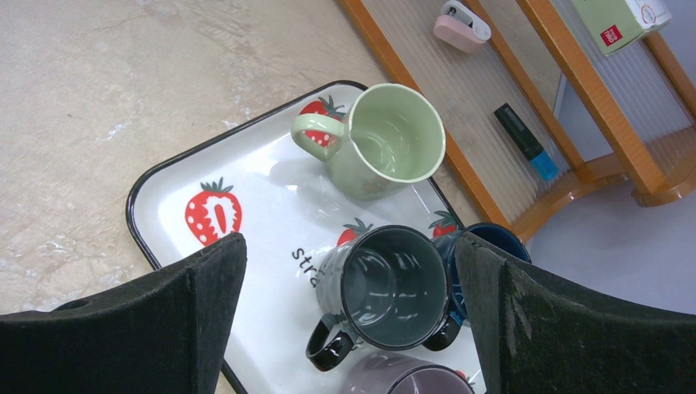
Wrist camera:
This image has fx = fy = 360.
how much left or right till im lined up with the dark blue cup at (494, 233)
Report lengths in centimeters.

Maybe 12.4 centimeters right.

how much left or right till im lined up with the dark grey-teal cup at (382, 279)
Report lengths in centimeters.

Maybe 2.9 centimeters right.

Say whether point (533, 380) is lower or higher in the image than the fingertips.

Point (533, 380) is lower in the image.

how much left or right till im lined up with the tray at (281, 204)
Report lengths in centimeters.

Maybe 6.6 centimeters left.

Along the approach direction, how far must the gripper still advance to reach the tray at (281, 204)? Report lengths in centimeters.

Around 12.5 centimeters to go.

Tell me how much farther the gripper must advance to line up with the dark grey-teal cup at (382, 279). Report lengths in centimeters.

Around 7.4 centimeters forward.

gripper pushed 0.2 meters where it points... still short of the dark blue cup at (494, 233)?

nope

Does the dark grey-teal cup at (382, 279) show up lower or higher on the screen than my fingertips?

The dark grey-teal cup at (382, 279) is lower in the picture.

